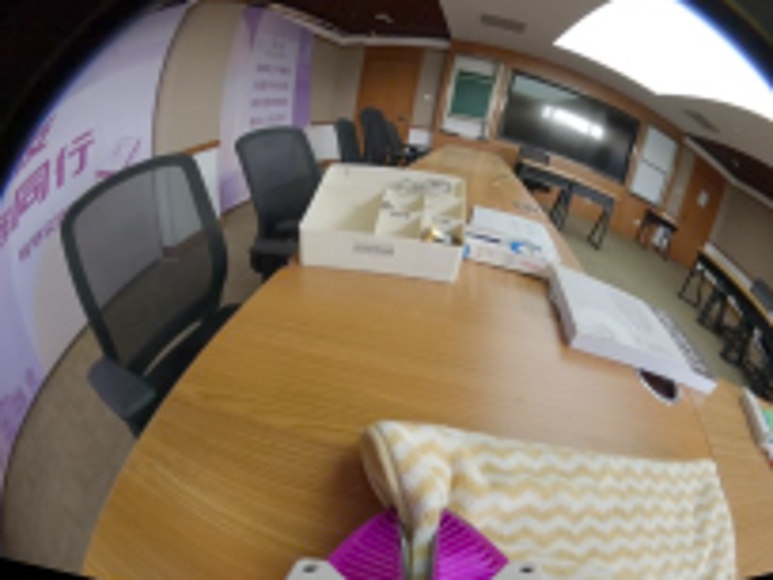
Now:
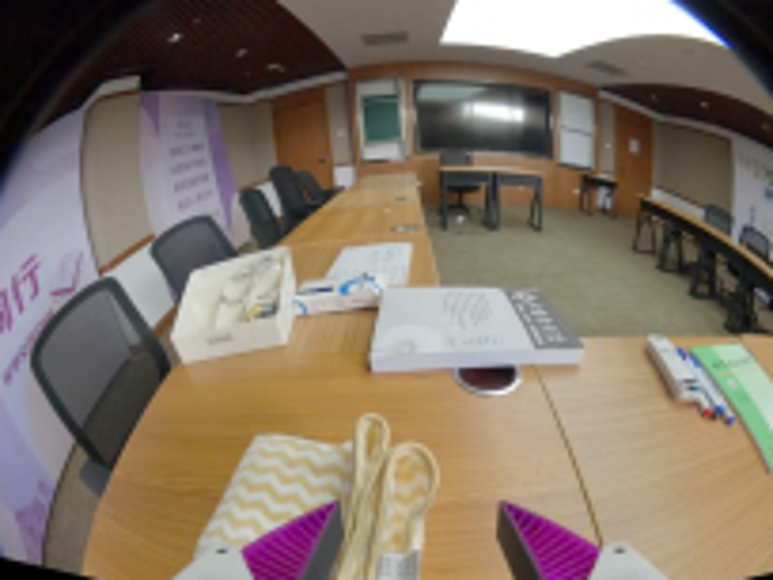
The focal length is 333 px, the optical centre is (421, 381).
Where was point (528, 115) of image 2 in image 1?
[609, 136]
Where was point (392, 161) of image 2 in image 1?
[469, 138]
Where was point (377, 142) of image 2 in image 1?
[460, 116]
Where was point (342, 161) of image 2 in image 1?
[421, 124]
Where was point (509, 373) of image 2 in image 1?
[670, 386]
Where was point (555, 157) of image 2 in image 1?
[626, 184]
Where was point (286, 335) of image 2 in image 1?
[455, 273]
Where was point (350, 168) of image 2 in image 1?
[426, 133]
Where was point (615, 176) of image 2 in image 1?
[677, 221]
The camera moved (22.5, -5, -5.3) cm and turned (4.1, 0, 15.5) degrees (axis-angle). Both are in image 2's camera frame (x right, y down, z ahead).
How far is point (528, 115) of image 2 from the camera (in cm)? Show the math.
Match in image 1: (609, 136)
Lens distortion: too large to triangulate
Depth ≈ 385.1 cm
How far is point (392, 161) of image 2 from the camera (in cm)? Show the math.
Match in image 1: (469, 138)
Lens distortion: too large to triangulate
Depth ≈ 439.1 cm
